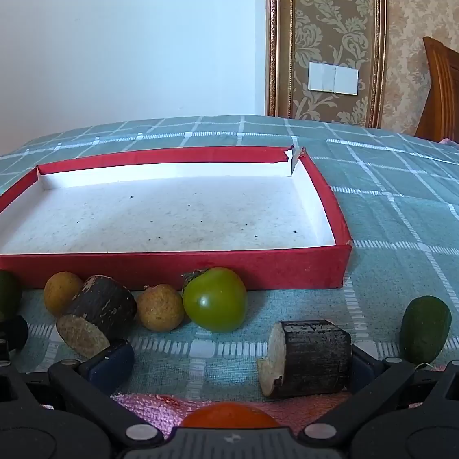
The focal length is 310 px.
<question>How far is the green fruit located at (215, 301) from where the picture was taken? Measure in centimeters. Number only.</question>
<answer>15.1</answer>
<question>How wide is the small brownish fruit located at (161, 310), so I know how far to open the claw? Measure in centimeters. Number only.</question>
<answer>2.5</answer>
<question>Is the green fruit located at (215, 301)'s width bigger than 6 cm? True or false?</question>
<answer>false</answer>
